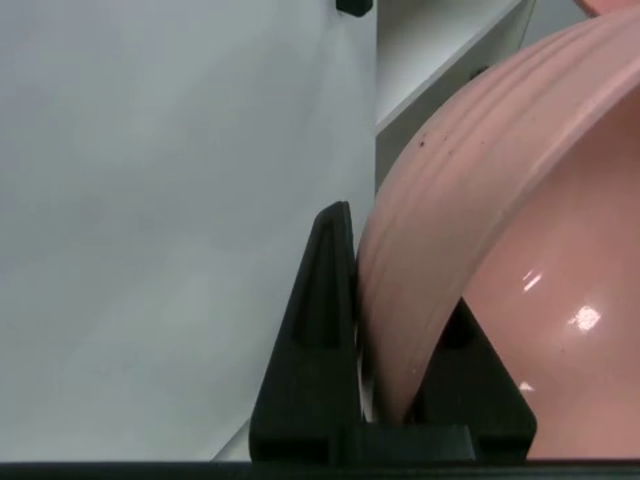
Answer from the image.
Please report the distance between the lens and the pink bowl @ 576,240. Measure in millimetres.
The pink bowl @ 576,240 sits about 143 millimetres away.

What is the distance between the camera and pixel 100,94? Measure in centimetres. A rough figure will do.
Looks like 18 centimetres.

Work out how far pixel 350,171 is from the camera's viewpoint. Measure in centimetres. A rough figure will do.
That's 38 centimetres.

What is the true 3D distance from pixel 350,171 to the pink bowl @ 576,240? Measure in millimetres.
Somewhere around 249 millimetres.

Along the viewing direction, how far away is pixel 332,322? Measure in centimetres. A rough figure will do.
Around 8 centimetres.

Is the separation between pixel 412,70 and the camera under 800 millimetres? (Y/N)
Y.

